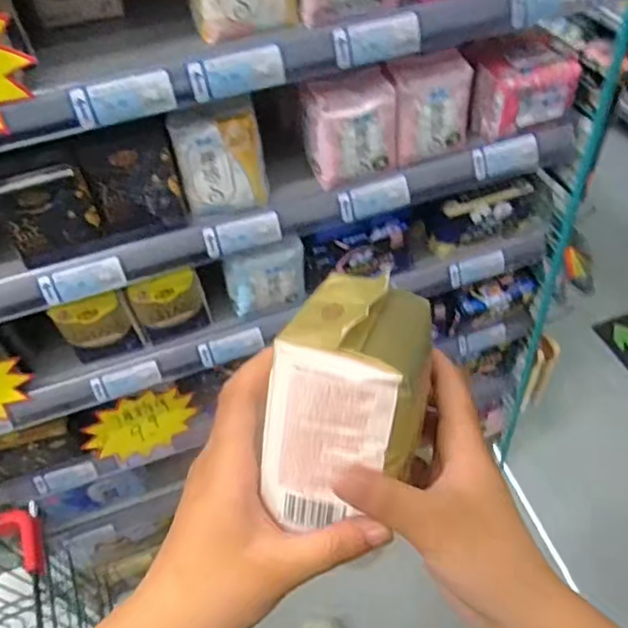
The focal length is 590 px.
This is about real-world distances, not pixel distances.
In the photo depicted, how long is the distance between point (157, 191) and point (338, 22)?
26.7 cm

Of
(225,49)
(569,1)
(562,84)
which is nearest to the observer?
(225,49)

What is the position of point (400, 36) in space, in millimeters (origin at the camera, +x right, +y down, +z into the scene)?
(91, -290, 604)

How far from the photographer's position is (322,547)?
0.848 feet

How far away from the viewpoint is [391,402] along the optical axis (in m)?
0.242

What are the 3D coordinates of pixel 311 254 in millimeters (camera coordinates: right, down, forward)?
(-3, -82, 815)

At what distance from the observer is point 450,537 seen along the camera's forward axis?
24.9cm

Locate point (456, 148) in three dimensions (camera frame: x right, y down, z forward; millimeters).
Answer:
(185, -214, 753)

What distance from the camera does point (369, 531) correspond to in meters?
0.259

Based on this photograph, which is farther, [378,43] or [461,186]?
[461,186]

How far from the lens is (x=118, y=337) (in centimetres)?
79.9

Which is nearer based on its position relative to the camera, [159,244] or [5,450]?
[159,244]

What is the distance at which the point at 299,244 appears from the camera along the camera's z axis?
0.784 meters

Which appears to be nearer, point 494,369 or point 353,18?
point 353,18

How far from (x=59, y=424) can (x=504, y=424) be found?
0.956 meters

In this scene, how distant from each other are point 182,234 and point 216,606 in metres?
0.517

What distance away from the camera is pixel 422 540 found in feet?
0.814

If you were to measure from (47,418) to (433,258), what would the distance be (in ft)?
2.036

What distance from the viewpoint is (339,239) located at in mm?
818

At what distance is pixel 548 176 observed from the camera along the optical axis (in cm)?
89.1

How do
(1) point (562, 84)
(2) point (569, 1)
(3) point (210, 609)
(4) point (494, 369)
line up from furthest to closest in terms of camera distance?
(4) point (494, 369)
(1) point (562, 84)
(2) point (569, 1)
(3) point (210, 609)

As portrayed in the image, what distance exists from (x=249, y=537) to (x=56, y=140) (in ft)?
1.516

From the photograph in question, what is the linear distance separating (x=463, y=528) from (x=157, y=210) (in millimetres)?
530
